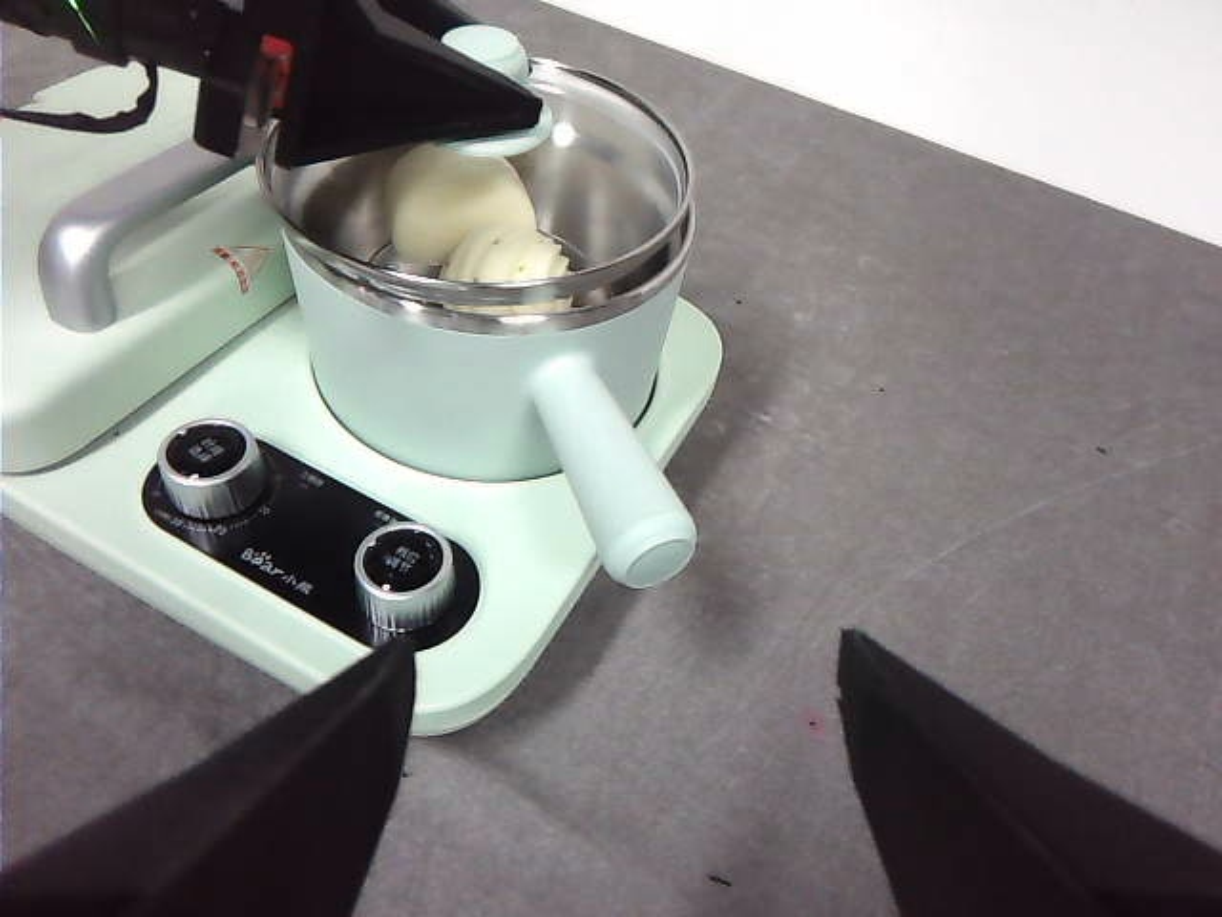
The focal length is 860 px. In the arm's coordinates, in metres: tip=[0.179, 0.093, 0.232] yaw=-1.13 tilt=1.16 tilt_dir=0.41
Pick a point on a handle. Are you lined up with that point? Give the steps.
Handle: pixel (642, 530)
Spot straight below the gripper: below the picture
Gap right in the picture ≈ 0.012 m
Gap up in the picture ≈ 0.102 m
Picture right, in the arm's axes = (cos(yaw), sin(yaw)) = (cos(-1.13), sin(-1.13)) = (0.427, -0.904)
Picture up, in the arm's axes = (-sin(yaw), cos(yaw)) = (0.904, 0.427)
Move = gap right * picture right + gap up * picture up = 0.012 * (0.427, -0.904) + 0.102 * (0.904, 0.427) = (0.097, 0.033) m
Target = tip + move = (0.179, 0.093) + (0.097, 0.033) = (0.276, 0.126) m
Length of the move = sqrt(0.097^2 + 0.033^2) = 0.102 m
Lined up (within 0.02 m)? 0.102 >= 0.02, so no
